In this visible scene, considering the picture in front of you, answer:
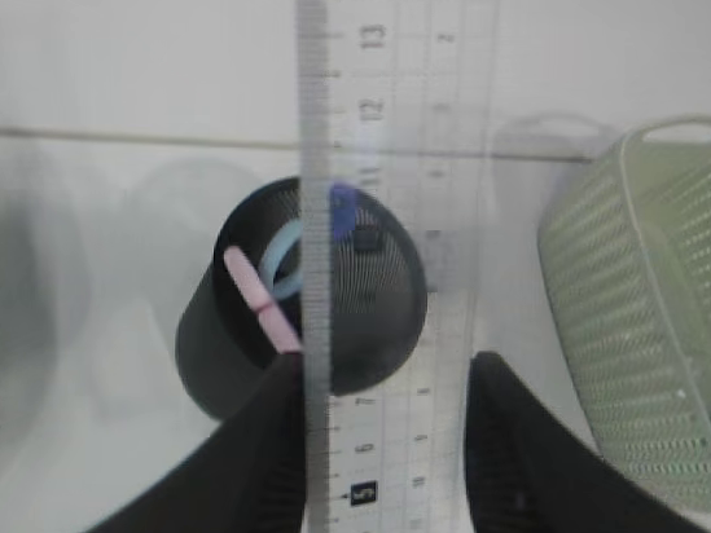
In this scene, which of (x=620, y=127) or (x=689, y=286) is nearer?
(x=689, y=286)

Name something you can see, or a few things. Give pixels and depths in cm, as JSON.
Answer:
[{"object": "pen holder", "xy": [222, 343], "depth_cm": 24.8}, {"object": "ruler", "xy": [402, 174], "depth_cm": 11.0}]

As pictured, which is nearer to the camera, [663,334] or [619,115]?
[663,334]

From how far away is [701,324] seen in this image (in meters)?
0.45

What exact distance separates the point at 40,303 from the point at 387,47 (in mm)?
244

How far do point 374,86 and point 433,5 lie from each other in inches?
0.61

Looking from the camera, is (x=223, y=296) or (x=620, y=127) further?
(x=620, y=127)

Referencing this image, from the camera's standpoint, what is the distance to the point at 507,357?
377 millimetres

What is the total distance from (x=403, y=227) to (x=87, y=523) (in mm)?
223

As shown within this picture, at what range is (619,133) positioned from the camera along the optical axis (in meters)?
0.49

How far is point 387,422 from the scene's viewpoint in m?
0.13

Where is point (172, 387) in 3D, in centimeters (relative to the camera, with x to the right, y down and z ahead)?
(-8.3, 5.5, 29.9)

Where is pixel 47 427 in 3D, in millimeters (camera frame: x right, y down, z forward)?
(-127, 66, 274)

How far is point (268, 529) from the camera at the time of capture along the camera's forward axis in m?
0.08

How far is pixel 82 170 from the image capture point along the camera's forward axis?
31.5cm

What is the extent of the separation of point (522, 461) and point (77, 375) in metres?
0.25

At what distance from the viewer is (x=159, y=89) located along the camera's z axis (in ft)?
1.14

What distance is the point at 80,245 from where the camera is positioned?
0.30 m
